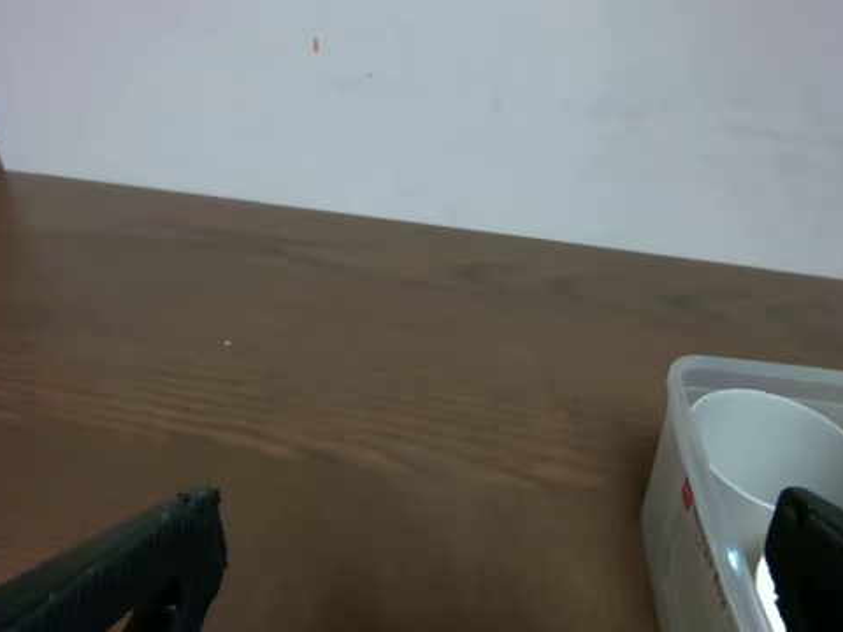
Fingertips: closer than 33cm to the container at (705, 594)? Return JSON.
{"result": true}

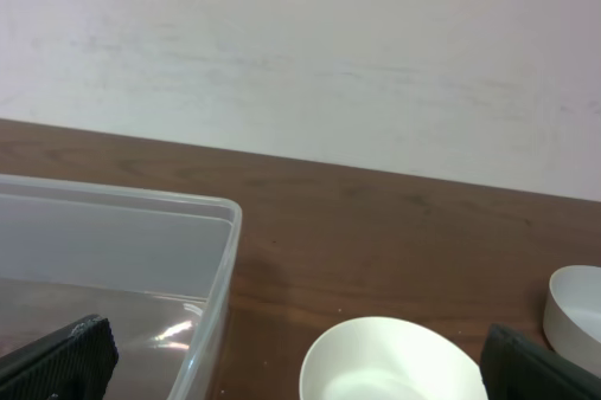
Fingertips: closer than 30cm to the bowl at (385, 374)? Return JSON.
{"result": true}

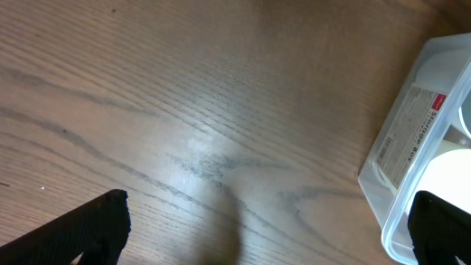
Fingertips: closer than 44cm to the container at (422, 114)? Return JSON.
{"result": true}

